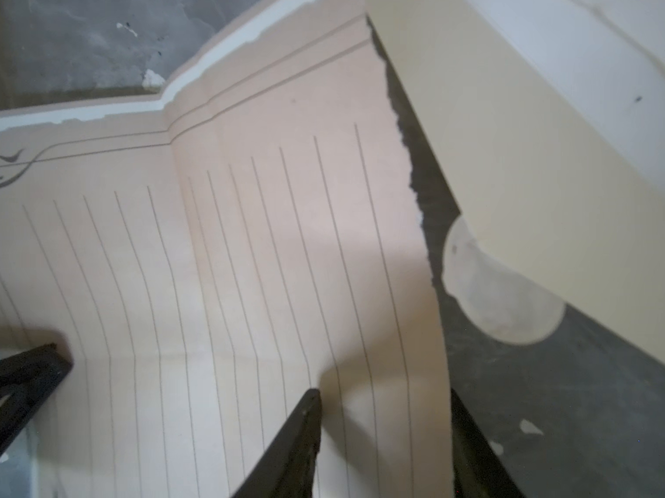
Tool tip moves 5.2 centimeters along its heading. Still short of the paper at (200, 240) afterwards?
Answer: nope
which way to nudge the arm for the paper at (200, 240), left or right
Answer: The paper at (200, 240)? left.
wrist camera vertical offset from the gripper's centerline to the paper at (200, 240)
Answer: Estimate: 4.0 centimeters up.
